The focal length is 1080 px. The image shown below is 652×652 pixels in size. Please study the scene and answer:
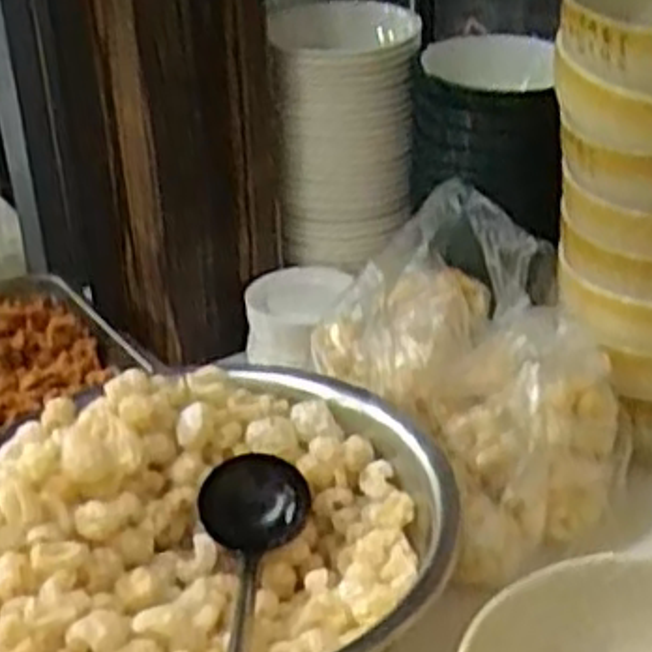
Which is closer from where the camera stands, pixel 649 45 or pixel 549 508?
pixel 649 45

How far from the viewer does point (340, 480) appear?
2.702ft

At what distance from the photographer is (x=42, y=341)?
1.12 metres

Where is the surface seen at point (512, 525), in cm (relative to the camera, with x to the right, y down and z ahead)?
(14.3, 15.3, 81.7)

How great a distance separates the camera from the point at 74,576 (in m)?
0.70

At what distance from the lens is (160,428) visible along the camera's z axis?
0.82 metres

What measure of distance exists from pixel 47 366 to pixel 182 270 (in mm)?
166

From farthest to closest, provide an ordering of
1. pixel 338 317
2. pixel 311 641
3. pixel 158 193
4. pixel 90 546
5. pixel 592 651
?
1. pixel 158 193
2. pixel 338 317
3. pixel 90 546
4. pixel 311 641
5. pixel 592 651

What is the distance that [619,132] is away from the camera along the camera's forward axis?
2.573 feet

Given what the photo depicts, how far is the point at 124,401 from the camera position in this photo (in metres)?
0.82

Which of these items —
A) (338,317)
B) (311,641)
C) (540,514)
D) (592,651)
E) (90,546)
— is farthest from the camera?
(338,317)

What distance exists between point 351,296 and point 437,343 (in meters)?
0.13

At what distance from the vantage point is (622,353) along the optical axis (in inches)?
35.50

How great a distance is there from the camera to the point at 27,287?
1.19 m

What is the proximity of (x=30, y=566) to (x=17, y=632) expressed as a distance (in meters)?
0.06

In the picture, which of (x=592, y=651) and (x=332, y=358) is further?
(x=332, y=358)

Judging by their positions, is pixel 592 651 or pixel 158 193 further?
pixel 158 193

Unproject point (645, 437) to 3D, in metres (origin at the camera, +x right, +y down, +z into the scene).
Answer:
(0.272, 0.095, 0.905)

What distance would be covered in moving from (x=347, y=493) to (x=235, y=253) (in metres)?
0.37

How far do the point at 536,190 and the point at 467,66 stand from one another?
140 mm

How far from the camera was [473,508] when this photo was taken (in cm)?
81.3

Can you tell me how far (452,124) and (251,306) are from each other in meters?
0.27

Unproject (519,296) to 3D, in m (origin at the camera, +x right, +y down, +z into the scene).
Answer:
(0.174, -0.026, 0.957)
